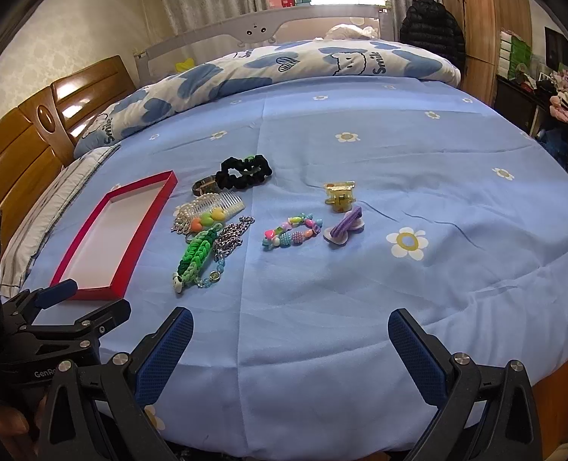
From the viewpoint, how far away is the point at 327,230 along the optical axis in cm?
26.4

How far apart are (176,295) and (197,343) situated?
0.070 metres

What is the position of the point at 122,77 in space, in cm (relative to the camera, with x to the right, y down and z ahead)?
(-123.5, -118.7, 116.8)

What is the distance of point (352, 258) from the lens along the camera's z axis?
22.9 centimetres

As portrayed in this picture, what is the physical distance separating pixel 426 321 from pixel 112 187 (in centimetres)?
72.5

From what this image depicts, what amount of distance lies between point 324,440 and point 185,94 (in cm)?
112.5

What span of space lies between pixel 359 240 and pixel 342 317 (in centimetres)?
9.2

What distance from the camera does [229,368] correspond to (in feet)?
0.554

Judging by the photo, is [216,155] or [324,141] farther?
[216,155]

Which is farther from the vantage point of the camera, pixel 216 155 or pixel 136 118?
pixel 136 118

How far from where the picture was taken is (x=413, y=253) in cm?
21.1

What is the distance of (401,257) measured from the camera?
0.690 ft

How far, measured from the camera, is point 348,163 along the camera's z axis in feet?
1.207

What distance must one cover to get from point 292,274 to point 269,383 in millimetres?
110

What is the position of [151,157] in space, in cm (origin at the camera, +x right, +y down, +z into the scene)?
(-38.4, -21.7, 57.6)

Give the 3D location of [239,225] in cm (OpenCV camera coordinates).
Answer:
(-5.9, -0.7, 30.4)

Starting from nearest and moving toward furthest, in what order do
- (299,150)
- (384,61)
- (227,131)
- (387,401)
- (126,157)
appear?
(387,401)
(299,150)
(227,131)
(126,157)
(384,61)

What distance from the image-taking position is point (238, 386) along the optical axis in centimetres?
15.8

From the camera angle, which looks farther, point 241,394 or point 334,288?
point 334,288

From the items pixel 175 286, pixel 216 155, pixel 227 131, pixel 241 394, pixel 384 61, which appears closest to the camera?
pixel 241 394

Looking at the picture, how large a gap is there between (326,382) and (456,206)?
0.910ft

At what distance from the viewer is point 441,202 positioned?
26.7 centimetres

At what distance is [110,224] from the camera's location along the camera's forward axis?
1.266 ft
